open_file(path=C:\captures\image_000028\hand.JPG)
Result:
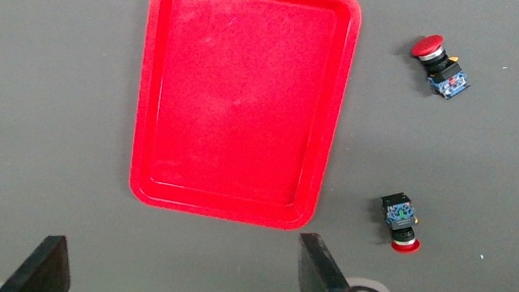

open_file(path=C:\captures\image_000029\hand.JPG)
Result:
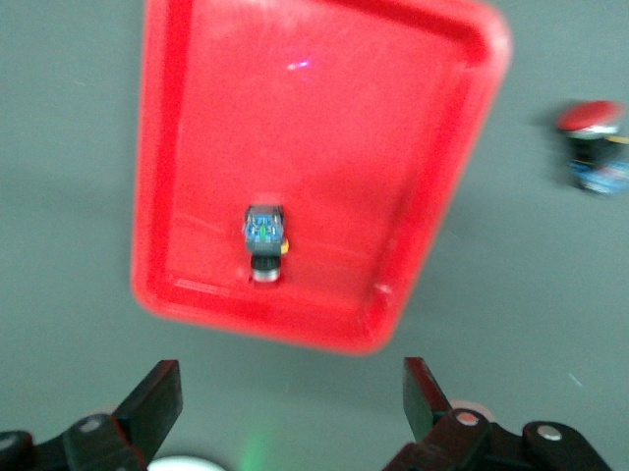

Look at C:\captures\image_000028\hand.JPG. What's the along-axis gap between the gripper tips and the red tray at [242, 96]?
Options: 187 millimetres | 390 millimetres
390 millimetres
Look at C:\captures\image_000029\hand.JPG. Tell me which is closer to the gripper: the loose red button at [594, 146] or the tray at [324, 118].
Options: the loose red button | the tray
the tray
